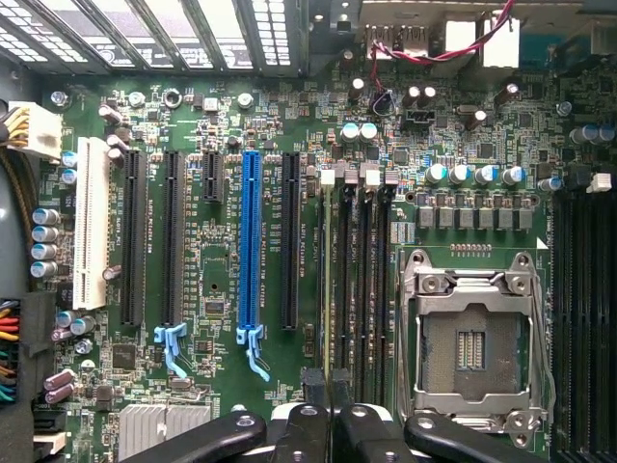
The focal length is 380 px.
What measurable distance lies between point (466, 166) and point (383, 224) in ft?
0.171

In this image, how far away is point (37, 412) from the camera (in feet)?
0.649

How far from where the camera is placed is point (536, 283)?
0.653 ft

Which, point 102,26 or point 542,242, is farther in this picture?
point 542,242

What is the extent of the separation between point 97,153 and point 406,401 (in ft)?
0.670

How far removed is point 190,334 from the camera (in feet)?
0.660

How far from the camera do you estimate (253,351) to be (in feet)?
0.620

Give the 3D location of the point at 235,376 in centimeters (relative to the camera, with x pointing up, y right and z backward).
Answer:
(-7.5, -3.8, -20.1)

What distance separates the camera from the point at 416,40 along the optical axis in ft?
0.618

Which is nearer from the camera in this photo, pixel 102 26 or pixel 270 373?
pixel 102 26

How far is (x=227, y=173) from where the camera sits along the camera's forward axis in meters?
0.203

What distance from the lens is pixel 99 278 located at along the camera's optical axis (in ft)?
0.640

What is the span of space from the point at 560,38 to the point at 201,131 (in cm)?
19.2

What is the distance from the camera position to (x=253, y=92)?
20.4 centimetres

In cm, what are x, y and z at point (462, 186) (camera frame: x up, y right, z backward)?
(2.6, 8.3, -20.3)

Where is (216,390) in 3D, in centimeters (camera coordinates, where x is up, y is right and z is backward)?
(-8.2, -4.8, -20.0)

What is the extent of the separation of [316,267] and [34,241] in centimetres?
15.1

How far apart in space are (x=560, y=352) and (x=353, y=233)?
0.414 feet

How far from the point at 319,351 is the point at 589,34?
0.679 ft

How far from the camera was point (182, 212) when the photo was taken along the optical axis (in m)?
0.201

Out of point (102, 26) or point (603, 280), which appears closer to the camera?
point (102, 26)
